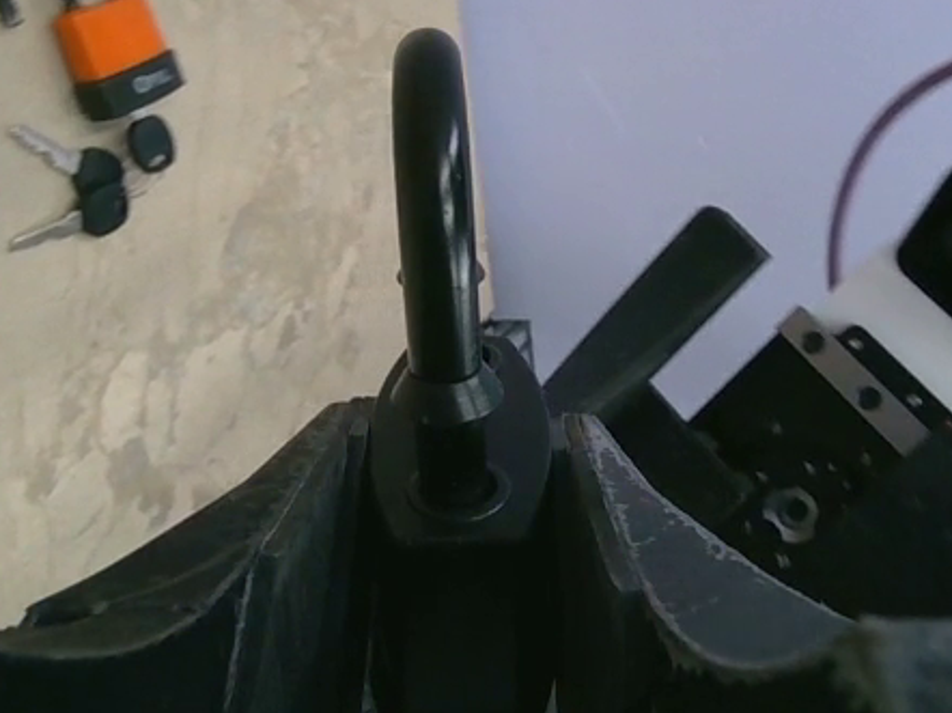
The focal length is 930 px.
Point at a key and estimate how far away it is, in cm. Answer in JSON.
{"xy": [100, 214], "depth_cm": 37.1}
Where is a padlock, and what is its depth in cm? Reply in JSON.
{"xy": [110, 44], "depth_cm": 35.9}
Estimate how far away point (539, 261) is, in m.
0.804
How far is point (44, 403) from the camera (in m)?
0.357
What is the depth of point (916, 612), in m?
0.211
